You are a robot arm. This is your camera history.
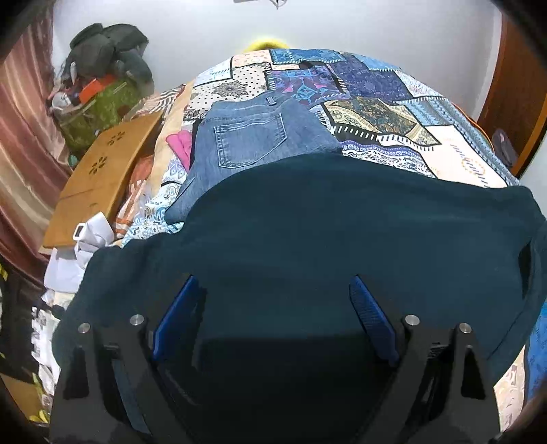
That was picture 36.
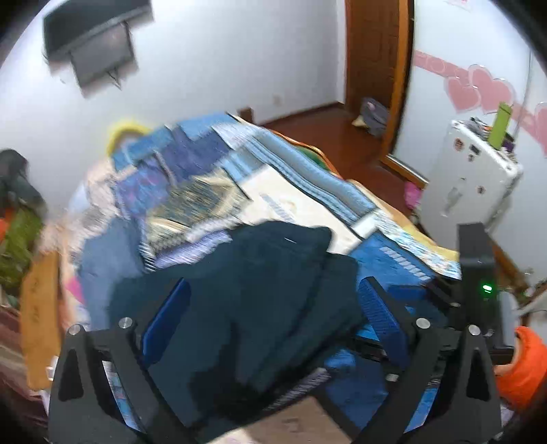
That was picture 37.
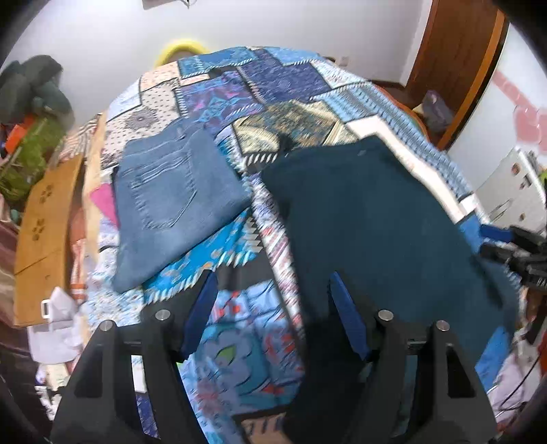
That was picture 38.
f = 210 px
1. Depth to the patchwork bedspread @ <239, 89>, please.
47.8 centimetres
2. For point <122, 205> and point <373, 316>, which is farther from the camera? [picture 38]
point <122, 205>
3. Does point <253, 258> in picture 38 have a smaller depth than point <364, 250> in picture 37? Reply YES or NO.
YES
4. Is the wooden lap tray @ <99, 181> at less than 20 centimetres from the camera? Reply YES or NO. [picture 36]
NO
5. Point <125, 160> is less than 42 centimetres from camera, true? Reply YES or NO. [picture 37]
NO
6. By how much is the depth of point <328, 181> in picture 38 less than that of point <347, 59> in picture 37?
133.8 centimetres
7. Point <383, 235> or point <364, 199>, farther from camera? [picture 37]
point <364, 199>
